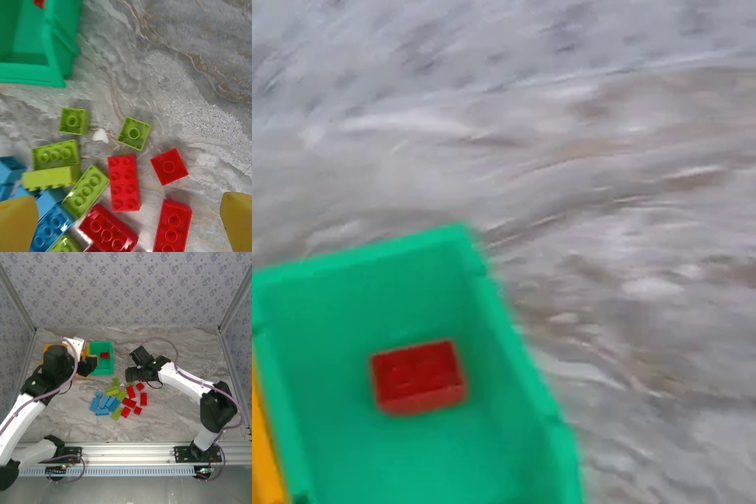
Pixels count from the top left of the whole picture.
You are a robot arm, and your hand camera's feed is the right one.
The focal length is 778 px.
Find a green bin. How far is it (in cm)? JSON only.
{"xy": [419, 485], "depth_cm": 40.5}
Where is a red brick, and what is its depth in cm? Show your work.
Pixel: (419, 376)
Edge pixels: (371, 388), (462, 370)
Size in pixels = sqrt((462 - 371)^2 + (388 - 370)^2) = 93 px
Actual size: about 5.0 cm
Distance from the camera = focal length * actual size / size in pixels = 778 * 5.0 / 93 = 41.8 cm
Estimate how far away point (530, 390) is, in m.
0.36
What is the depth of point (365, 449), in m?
0.41
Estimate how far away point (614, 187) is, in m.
0.55
